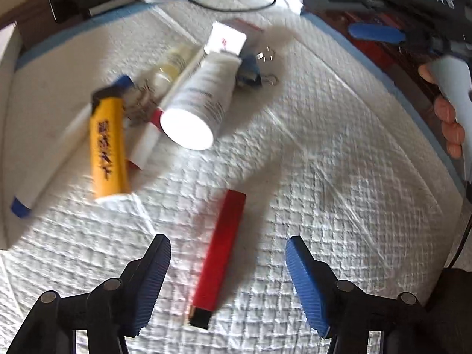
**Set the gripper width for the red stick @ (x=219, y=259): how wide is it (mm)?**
12 mm

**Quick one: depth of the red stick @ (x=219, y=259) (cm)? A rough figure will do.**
12 cm

